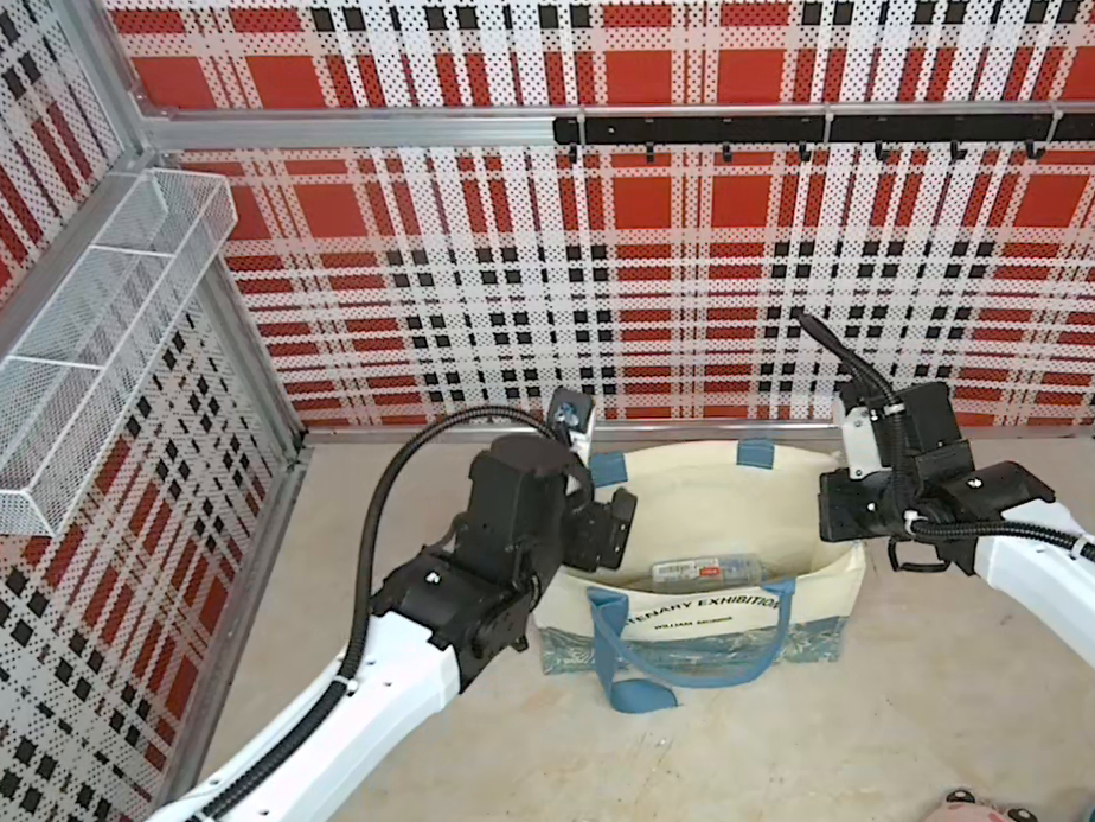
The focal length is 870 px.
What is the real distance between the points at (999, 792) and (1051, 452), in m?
0.535
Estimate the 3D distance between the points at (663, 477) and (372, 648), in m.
0.440
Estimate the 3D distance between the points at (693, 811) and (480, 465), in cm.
49.5
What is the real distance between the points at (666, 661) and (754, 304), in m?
0.479
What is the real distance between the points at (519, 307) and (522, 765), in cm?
57.7
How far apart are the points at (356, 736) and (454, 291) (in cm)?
75.1
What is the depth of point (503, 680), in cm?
99.0
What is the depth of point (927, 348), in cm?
120.2
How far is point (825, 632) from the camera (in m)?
0.979
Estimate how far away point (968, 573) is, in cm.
63.8
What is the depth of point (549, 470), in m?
0.582
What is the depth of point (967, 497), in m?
0.627
